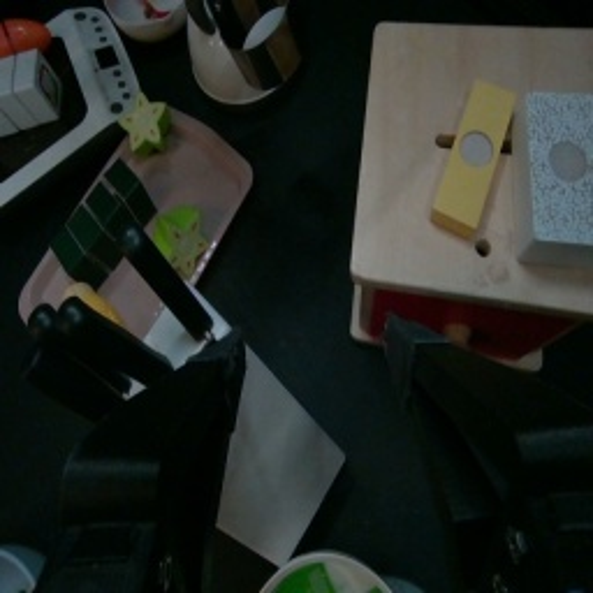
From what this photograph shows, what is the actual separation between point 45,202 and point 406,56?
0.38 metres

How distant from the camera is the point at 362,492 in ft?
0.89

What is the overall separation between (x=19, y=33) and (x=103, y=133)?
0.13 metres

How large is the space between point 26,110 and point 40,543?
30.6 centimetres

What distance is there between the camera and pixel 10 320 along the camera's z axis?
13.96 inches

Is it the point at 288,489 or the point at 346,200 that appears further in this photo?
the point at 346,200

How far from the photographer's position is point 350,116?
0.37 meters

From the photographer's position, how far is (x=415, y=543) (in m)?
0.26

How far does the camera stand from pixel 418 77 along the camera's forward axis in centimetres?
23.1

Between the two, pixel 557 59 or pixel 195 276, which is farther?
pixel 195 276

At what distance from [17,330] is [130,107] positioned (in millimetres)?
199

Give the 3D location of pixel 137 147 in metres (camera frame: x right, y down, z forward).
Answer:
(-0.160, -0.110, 0.360)

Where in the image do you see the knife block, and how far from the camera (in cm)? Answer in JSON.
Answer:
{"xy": [274, 455], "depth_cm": 23.0}

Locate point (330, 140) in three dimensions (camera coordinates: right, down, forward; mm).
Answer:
(32, -116, 364)

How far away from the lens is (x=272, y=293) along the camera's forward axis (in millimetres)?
326

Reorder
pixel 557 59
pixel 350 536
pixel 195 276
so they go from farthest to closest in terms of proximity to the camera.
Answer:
pixel 195 276 > pixel 350 536 > pixel 557 59

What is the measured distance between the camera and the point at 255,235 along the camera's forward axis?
0.34 metres

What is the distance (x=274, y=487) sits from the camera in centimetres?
23.3
